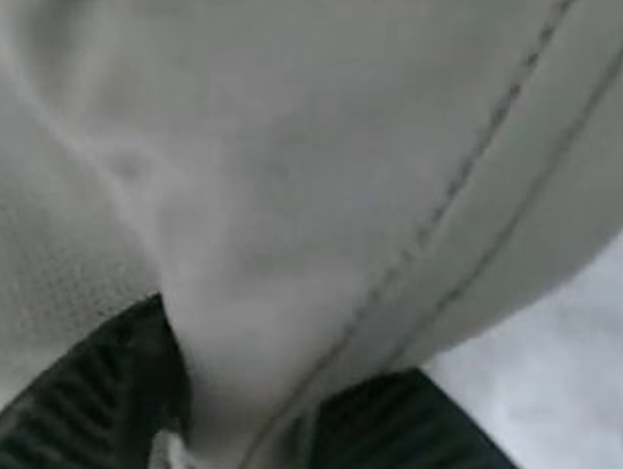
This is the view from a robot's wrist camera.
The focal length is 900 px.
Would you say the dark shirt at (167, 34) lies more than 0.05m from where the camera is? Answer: Yes.
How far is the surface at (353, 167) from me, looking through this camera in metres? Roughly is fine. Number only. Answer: 0.10
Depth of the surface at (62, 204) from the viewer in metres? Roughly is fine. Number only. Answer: 0.12
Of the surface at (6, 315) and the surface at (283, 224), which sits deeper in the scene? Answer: surface at (6, 315)
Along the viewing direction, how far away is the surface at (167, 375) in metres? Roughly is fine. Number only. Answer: 0.11
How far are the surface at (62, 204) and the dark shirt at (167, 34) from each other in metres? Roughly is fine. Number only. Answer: 0.04
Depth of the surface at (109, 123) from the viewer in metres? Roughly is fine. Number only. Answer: 0.10
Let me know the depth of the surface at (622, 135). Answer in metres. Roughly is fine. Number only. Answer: 0.10
